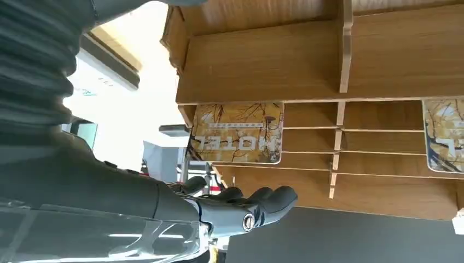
Give the depth of the card relative to the camera. (Unit: centimetres) No need to be exact. Just the number.

13

length the card please
(Unit: centimetres) No need to be exact. Just the number.

5

